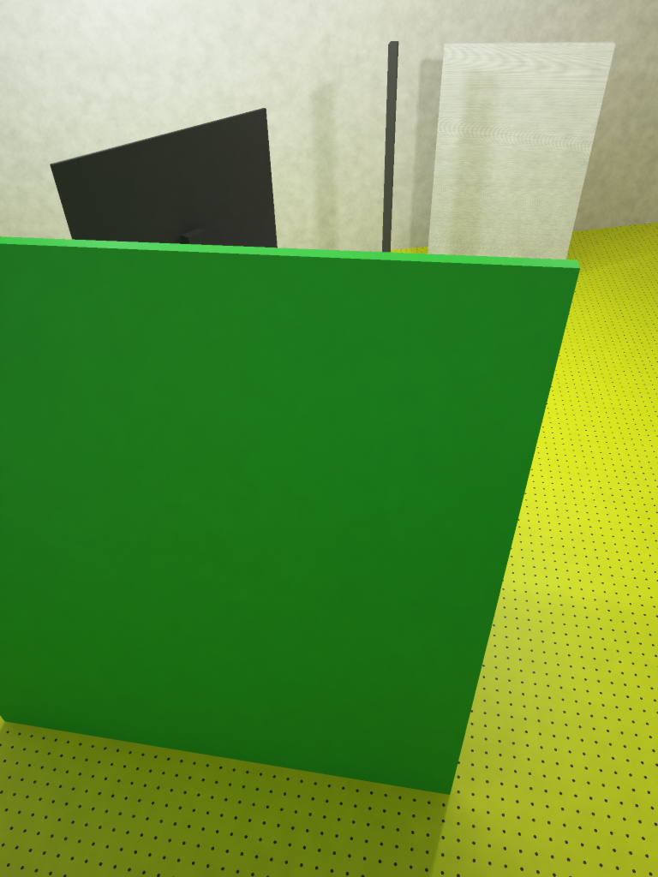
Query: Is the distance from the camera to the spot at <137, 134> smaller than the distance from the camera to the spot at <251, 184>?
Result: No.
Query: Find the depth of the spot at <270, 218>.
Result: 1.57 metres.
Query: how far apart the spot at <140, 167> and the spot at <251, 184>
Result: 0.32 metres.
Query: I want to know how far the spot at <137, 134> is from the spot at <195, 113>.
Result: 0.32 metres.
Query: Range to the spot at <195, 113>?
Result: 3.20 metres.
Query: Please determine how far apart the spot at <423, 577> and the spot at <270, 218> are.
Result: 1.05 metres.
